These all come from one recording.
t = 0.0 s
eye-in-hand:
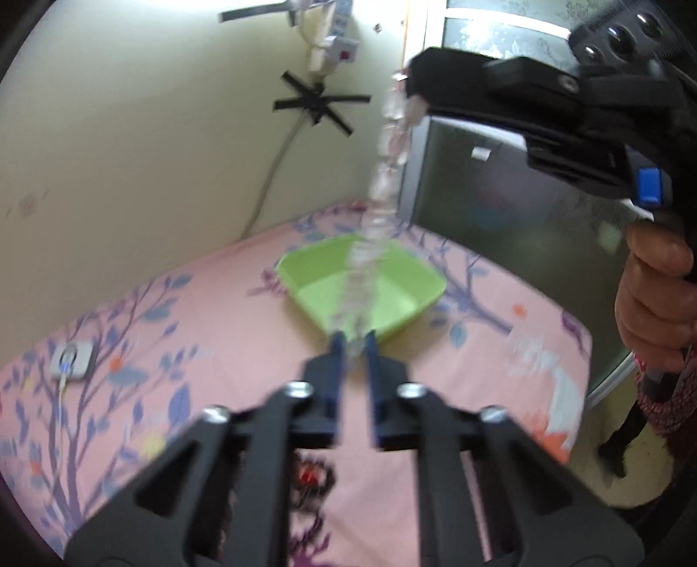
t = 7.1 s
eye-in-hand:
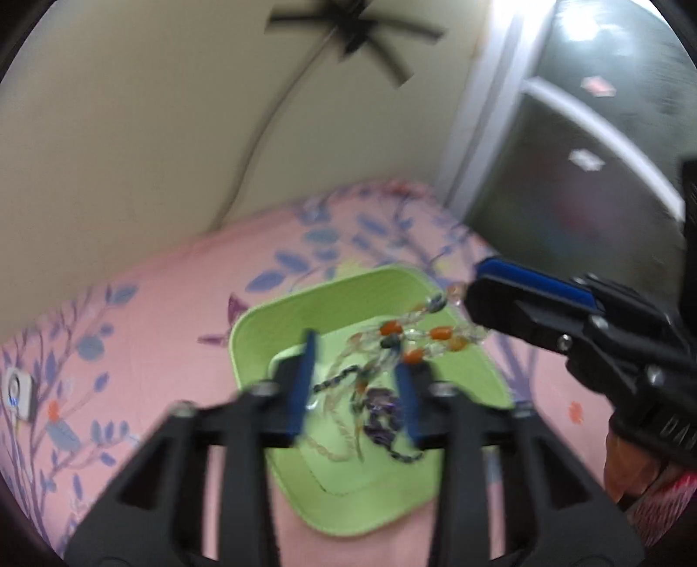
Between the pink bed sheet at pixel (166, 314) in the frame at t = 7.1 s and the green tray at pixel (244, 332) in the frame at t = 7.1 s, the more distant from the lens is the pink bed sheet.
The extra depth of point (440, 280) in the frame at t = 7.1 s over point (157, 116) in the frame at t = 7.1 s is fifteen centimetres.
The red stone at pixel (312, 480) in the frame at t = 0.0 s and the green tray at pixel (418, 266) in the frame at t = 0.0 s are twenty-nine centimetres apart.
